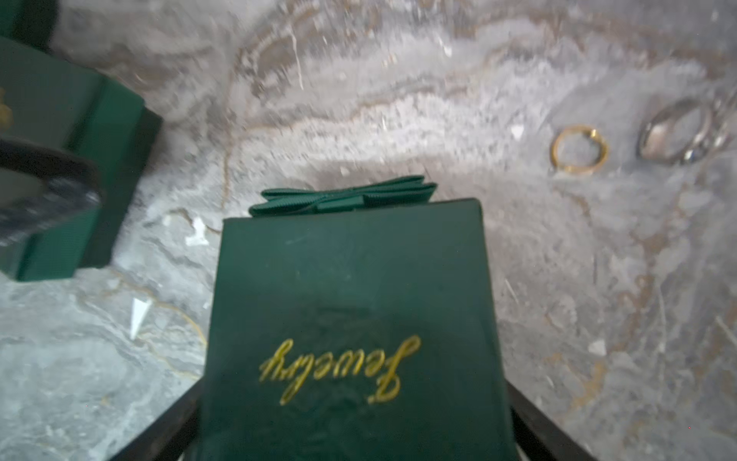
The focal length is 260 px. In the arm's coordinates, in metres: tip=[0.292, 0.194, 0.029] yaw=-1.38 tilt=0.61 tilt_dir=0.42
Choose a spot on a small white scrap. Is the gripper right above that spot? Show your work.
Small white scrap: at (195, 241)
Where the gripper would land: (362, 355)
Offset right in the picture ≈ -0.085 m
Offset up in the picture ≈ 0.048 m
Picture right, in the arm's axes = (cos(yaw), sin(yaw)) = (cos(-1.38), sin(-1.38)) = (0.190, -0.982)
Picture up, in the arm's axes = (-sin(yaw), cos(yaw)) = (0.982, 0.190)
Move = offset right * picture right + offset up * picture up = -0.085 * (0.190, -0.982) + 0.048 * (0.982, 0.190) = (0.031, 0.093) m
Goal = tip + move = (0.292, 0.194) + (0.031, 0.093) = (0.323, 0.287) m
Distance to move = sqrt(0.031^2 + 0.093^2) = 0.098 m
Lined up (within 0.02 m)? 0.098 >= 0.02, so no
